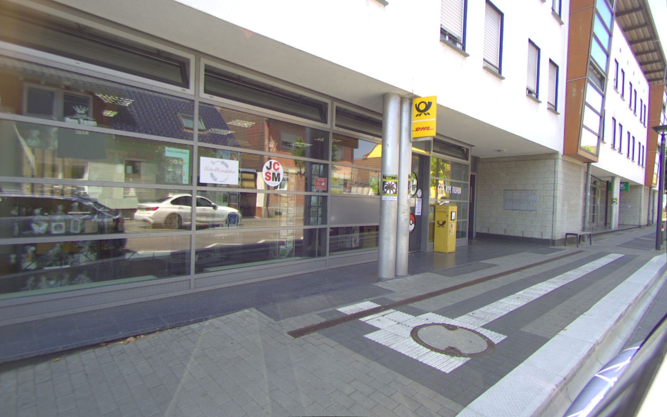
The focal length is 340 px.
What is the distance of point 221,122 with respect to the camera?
296 inches

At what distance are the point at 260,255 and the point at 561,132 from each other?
10.4 metres

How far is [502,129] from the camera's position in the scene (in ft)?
28.0

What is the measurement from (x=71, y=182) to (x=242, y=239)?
5597mm

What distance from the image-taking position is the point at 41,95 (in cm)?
581

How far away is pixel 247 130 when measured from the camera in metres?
6.94

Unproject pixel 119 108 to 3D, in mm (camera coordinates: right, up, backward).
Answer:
(-4013, 1758, -6594)

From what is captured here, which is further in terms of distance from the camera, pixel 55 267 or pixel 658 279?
pixel 658 279

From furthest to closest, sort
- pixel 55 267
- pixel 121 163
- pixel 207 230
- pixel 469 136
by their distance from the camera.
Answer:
pixel 469 136, pixel 207 230, pixel 121 163, pixel 55 267

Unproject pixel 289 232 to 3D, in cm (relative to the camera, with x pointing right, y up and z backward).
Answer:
(-72, -48, -618)

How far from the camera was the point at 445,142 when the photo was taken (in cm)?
1042

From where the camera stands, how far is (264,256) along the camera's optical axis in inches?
280

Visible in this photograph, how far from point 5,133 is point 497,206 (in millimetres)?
19551

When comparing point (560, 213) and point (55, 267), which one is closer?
point (55, 267)

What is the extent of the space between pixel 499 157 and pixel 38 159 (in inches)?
518

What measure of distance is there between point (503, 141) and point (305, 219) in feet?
22.0

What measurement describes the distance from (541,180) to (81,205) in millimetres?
12758

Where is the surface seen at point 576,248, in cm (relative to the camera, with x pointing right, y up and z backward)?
(757, -131, -1053)

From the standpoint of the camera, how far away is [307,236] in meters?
7.15

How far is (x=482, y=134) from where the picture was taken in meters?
9.16

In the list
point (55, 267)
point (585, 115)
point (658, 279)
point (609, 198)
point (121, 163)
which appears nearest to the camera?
point (55, 267)

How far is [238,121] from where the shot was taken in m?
7.41

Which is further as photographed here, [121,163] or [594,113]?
[594,113]
